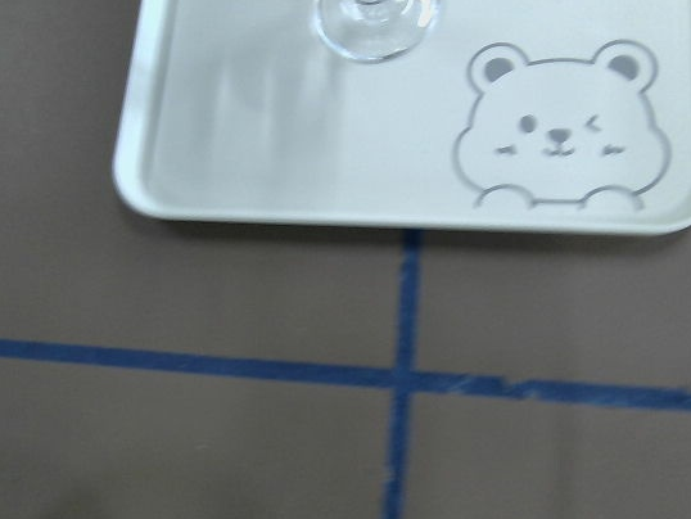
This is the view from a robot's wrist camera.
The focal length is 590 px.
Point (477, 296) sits 29.3 cm from the camera.
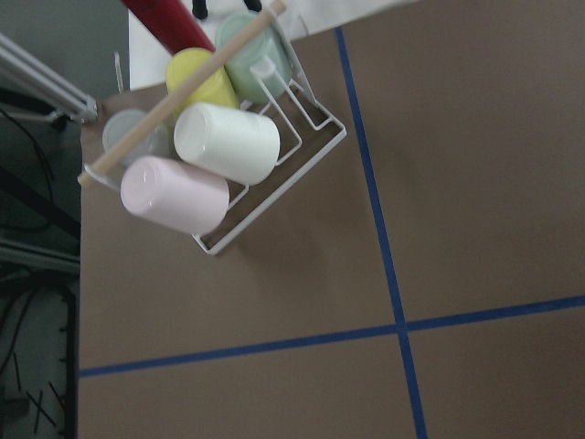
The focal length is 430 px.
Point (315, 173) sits 53.2 cm from the camera.
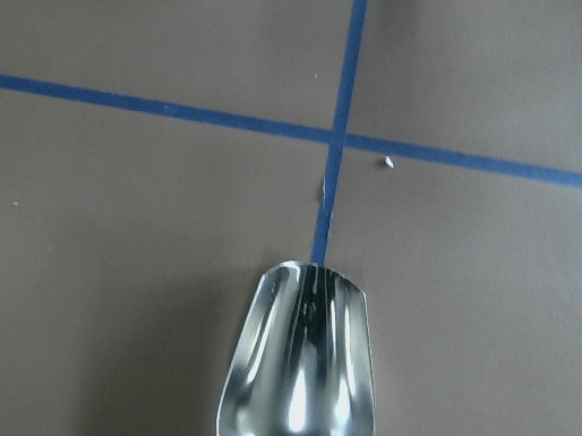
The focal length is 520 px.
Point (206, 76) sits 36.9 cm from the camera.
